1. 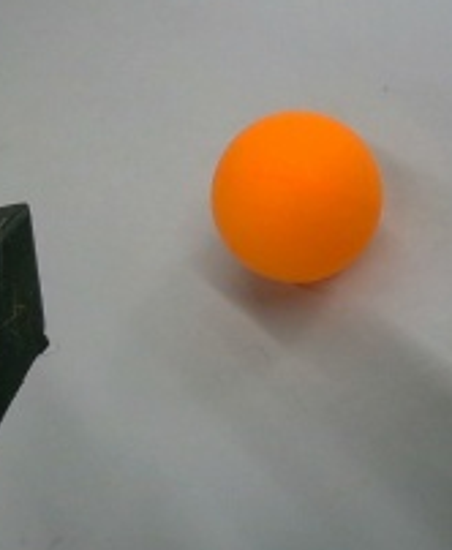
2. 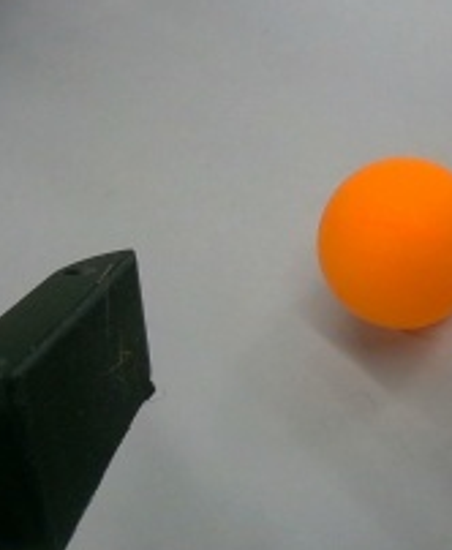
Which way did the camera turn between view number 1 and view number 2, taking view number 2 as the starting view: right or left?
right
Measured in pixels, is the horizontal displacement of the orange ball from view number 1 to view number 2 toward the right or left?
right
